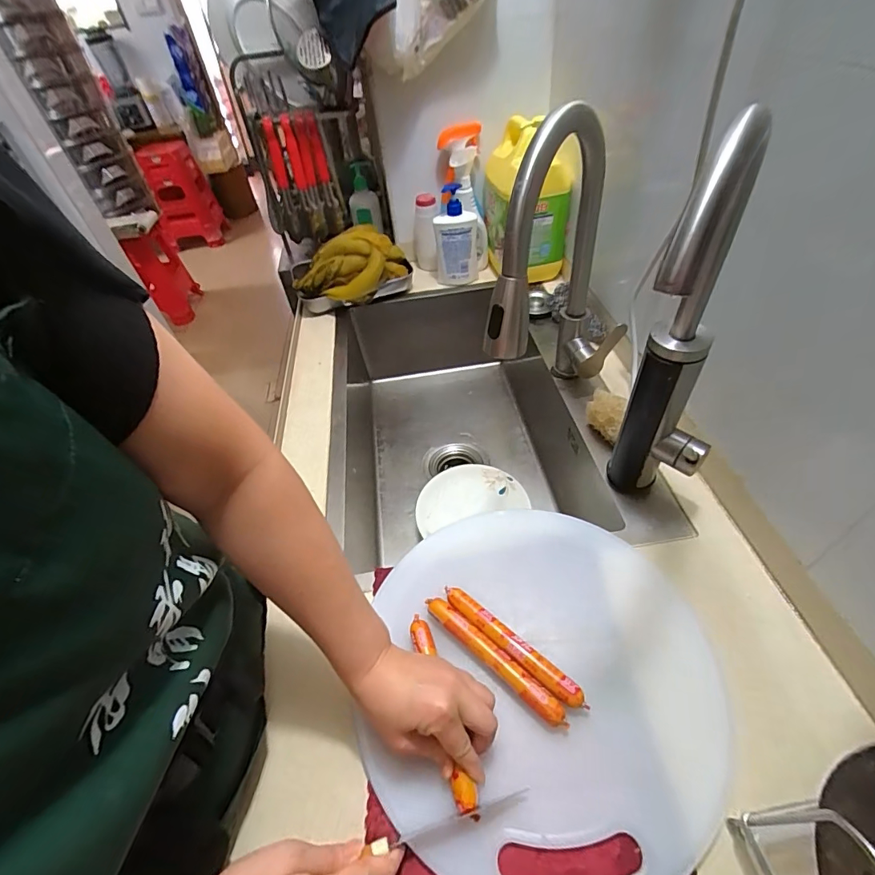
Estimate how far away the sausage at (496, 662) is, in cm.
44.1
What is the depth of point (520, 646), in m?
0.437
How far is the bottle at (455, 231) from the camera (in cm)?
94.8
